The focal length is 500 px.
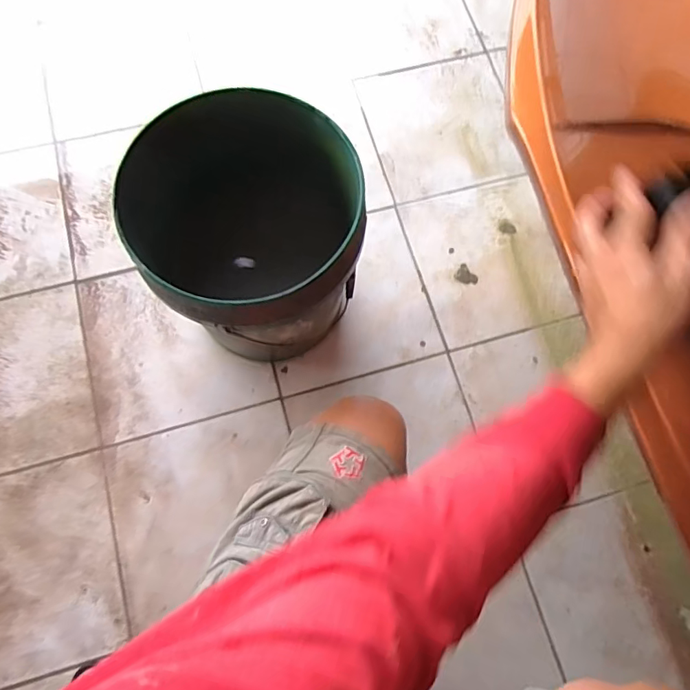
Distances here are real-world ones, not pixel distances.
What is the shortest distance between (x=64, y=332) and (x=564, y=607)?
943 millimetres

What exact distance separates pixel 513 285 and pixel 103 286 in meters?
0.754

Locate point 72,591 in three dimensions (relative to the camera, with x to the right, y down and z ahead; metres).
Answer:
(-0.417, 0.377, 0.760)

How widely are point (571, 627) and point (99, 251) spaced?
3.352ft

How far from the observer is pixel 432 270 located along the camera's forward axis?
91.9cm

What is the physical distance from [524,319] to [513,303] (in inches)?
1.46

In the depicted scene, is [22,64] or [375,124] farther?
[22,64]

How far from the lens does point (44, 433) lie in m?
0.826

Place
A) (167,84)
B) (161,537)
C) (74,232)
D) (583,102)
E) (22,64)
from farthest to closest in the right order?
1. (22,64)
2. (167,84)
3. (74,232)
4. (161,537)
5. (583,102)

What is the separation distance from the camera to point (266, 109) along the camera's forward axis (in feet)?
2.235

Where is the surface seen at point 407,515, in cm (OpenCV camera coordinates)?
(4.2, 11.5, 33.6)

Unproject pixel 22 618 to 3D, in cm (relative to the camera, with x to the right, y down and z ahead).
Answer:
(-48.8, 41.3, 75.0)

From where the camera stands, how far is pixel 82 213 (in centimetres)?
93.3

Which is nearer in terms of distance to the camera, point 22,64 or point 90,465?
point 90,465

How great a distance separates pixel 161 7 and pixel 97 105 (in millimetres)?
268

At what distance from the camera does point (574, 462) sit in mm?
345

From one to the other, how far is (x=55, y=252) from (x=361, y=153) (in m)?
0.611

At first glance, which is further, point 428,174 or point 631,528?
point 428,174

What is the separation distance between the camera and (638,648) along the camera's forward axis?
29.34 inches

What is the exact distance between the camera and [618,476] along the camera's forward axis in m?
0.818

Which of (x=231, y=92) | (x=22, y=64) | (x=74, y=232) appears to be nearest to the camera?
(x=231, y=92)

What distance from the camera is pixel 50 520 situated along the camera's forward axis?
0.797 metres

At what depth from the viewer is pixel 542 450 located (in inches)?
13.33
